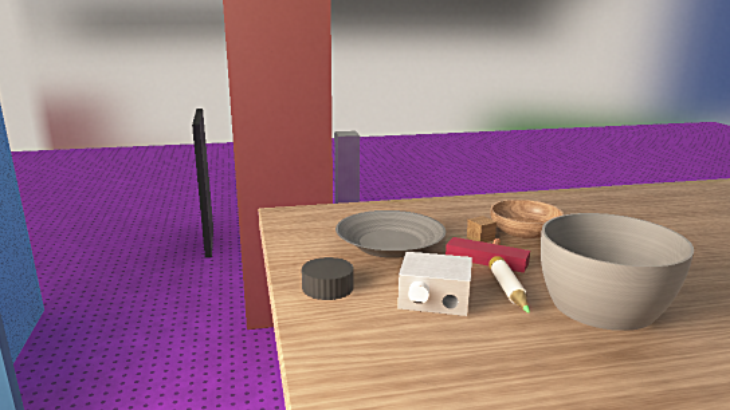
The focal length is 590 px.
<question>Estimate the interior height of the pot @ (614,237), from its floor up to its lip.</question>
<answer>7.4 cm</answer>
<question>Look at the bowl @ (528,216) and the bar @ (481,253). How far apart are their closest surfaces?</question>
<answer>5.8 cm</answer>
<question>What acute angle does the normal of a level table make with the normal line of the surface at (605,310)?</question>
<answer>71°</answer>
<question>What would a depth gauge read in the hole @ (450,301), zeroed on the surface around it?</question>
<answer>2.5 cm</answer>
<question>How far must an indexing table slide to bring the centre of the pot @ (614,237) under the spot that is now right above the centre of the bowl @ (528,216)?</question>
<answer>20.8 cm</answer>
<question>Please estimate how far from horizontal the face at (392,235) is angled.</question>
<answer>2°</answer>
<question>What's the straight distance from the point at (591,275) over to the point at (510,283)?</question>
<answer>9.8 cm</answer>
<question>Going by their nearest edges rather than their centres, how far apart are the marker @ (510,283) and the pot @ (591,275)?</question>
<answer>2.2 cm</answer>
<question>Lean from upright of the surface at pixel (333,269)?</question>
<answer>90°</answer>
